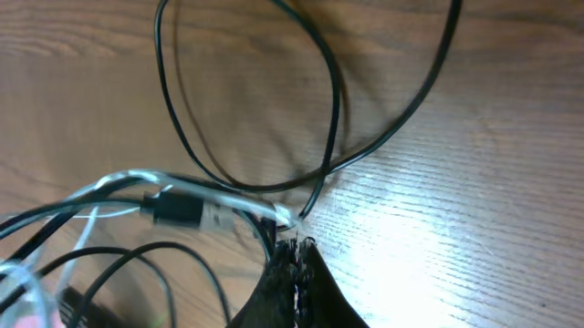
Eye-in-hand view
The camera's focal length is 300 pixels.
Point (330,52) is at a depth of 19 cm.
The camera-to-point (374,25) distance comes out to 17 cm.
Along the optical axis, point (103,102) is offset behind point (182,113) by 6 cm.
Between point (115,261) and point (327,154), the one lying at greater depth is point (115,261).
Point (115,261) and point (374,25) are 43 cm apart.
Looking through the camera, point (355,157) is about 19 cm away.
